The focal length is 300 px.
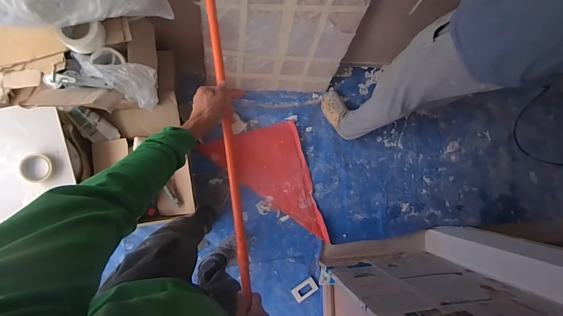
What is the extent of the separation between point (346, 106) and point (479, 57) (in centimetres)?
79.5

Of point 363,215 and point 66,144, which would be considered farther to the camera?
point 363,215

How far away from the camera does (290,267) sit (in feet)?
4.908

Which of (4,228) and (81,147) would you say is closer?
(4,228)

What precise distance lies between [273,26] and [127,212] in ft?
3.005

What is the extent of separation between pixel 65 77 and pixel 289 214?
1.074 metres

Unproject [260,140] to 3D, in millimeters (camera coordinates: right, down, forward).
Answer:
(-105, -89, 1470)

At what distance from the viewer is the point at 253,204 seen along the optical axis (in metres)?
1.465

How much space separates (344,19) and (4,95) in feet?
4.825

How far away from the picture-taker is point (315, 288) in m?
1.486

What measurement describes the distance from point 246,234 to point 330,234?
435mm

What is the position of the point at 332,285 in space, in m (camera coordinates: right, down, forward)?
(0.237, 0.597, 1.409)

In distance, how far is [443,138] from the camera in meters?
1.688

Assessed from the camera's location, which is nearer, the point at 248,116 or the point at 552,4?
the point at 552,4

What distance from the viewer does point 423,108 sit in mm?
1651

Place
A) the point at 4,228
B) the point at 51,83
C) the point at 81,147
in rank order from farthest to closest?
1. the point at 81,147
2. the point at 51,83
3. the point at 4,228

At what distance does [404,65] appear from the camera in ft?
3.357

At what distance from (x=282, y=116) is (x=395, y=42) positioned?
63.1 cm

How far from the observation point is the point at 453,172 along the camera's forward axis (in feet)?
5.552

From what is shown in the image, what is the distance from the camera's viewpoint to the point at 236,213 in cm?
66.0

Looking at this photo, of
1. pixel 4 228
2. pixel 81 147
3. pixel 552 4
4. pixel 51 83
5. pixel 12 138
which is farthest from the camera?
pixel 81 147

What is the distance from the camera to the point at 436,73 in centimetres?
91.0

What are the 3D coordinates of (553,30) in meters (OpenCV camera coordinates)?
(0.578, -0.272, 0.637)
